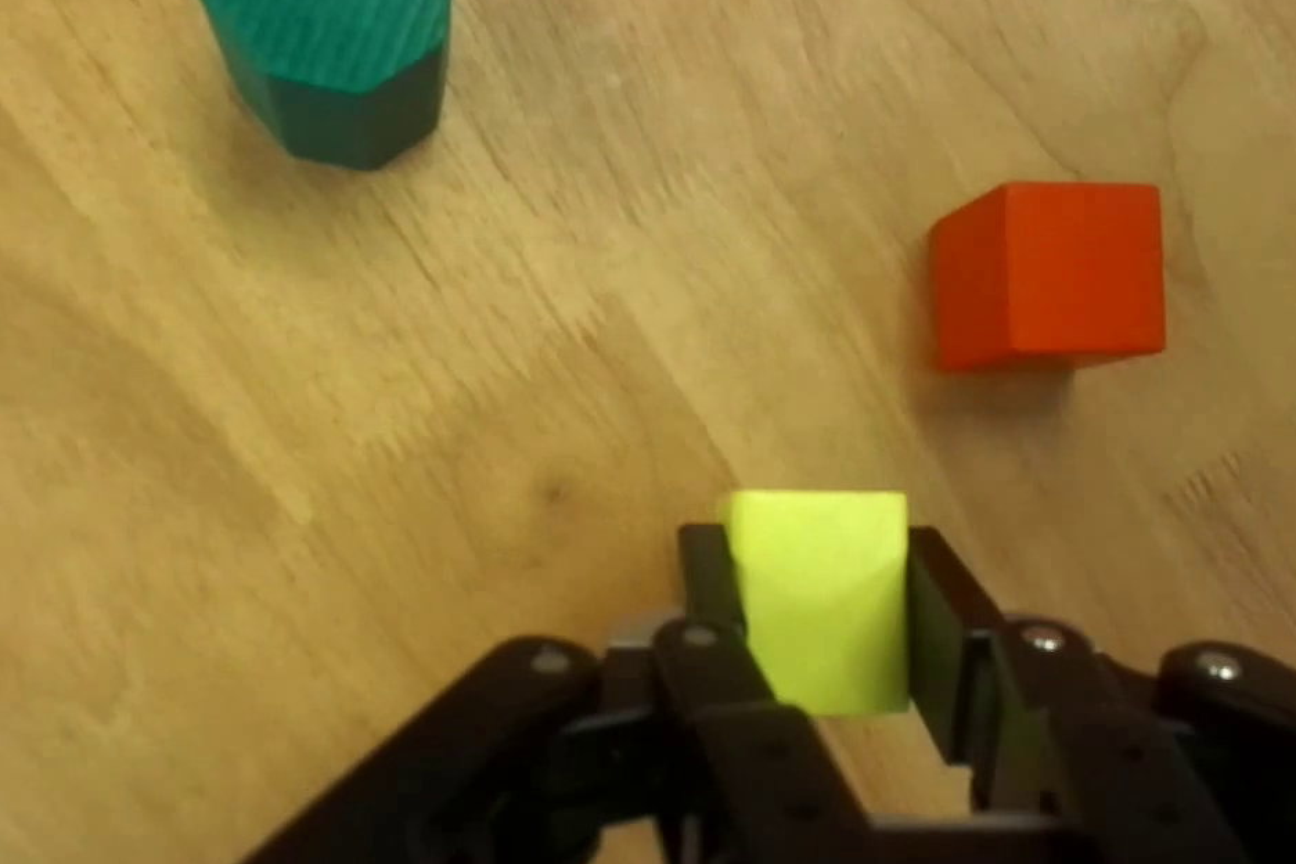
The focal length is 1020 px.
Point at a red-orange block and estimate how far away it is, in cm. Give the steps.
Pixel: (1069, 274)
Edges: (1042, 183), (1049, 363)
Size in the image = √((1049 − 1042)² + (363 − 183)²) = 180 px
Real size ≈ 3.3 cm
Distance = focal length × real size / size in the image = 1020 × 3.3 / 180 = 18.7 cm
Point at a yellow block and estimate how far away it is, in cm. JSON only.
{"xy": [820, 609], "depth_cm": 14.8}
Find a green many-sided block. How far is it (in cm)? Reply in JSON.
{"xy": [335, 68], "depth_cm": 15.4}
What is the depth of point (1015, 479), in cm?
21.6
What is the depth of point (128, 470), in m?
0.18
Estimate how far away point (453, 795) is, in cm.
9.7
